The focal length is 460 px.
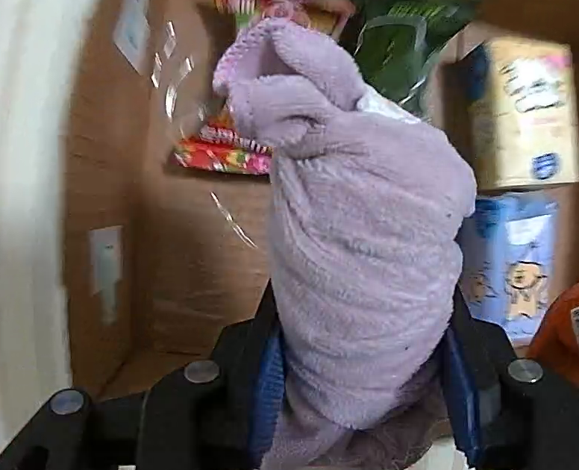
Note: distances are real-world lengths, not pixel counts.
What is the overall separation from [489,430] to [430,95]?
0.818ft

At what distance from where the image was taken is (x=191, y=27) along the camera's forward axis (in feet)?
0.832

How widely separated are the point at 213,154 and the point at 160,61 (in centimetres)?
7.1

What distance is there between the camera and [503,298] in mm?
247

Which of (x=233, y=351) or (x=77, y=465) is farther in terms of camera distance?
(x=233, y=351)

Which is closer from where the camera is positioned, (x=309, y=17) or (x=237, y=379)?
(x=237, y=379)

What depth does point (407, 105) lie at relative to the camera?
22.4 cm

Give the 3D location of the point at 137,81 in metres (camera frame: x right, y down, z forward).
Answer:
(-0.081, -0.076, 0.219)

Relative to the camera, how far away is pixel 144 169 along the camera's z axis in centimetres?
25.4

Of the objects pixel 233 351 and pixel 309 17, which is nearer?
pixel 233 351

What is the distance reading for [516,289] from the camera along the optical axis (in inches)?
9.92

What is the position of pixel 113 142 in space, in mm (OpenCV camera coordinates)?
(-84, -40, 202)

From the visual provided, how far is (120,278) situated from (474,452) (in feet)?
0.663

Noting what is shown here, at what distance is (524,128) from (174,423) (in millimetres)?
245

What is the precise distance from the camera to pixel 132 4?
0.187 metres

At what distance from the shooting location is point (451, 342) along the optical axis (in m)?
0.089

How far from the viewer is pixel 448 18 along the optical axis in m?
0.223
